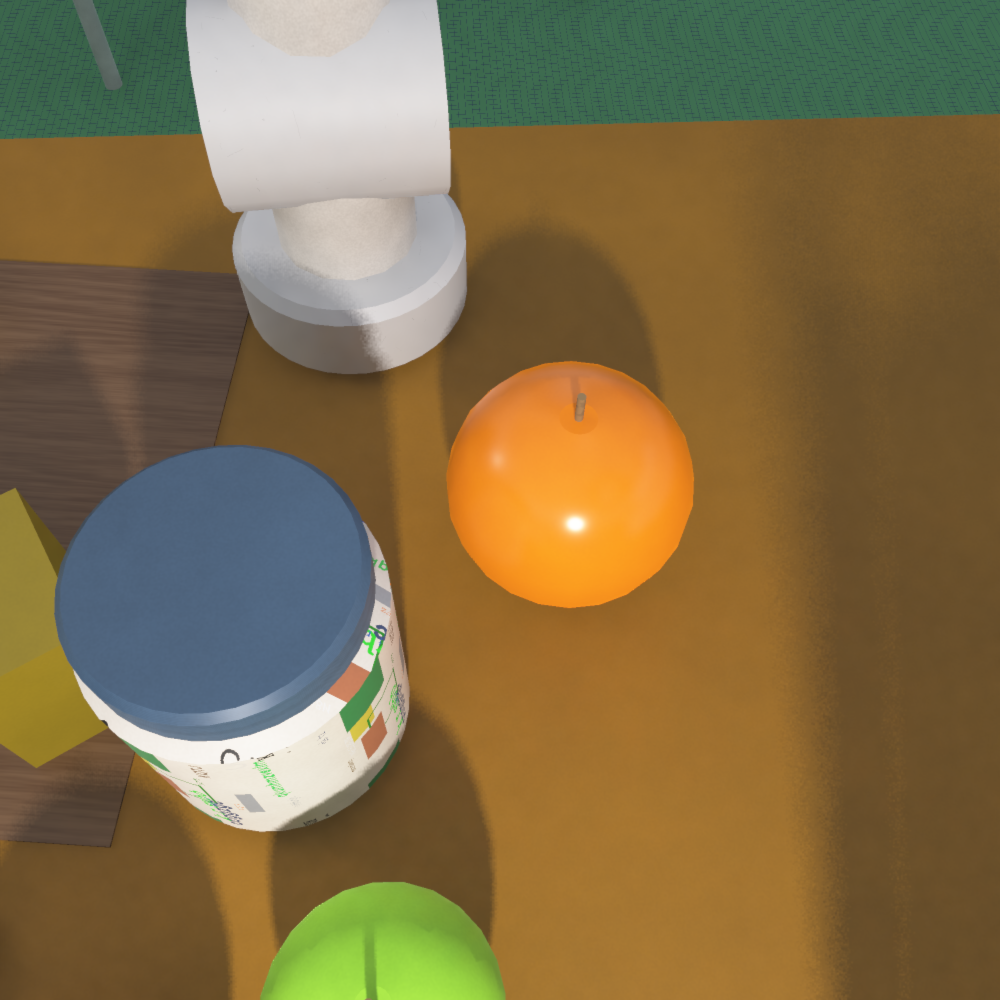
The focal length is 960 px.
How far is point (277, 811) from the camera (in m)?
0.257
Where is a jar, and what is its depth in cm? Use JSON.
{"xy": [238, 634], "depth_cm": 21.1}
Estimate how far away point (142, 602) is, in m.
0.214
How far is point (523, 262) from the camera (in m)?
0.401
